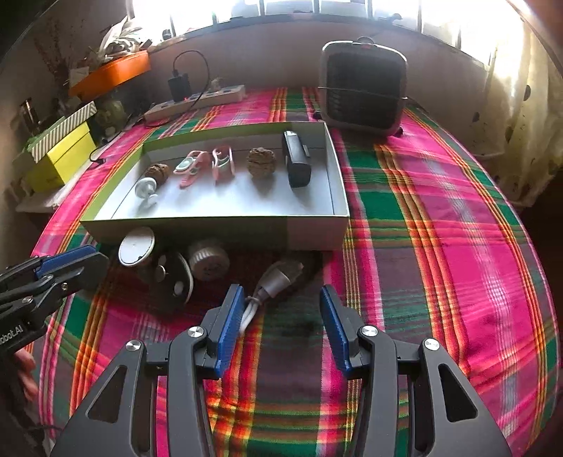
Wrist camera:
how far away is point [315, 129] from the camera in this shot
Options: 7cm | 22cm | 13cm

22cm

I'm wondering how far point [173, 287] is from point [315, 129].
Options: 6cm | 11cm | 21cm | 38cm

21cm

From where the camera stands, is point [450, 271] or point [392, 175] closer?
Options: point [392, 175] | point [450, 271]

point [450, 271]

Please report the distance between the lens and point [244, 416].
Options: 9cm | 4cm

9cm

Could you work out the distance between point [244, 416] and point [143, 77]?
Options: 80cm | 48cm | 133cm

80cm

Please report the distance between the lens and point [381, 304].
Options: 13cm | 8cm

13cm

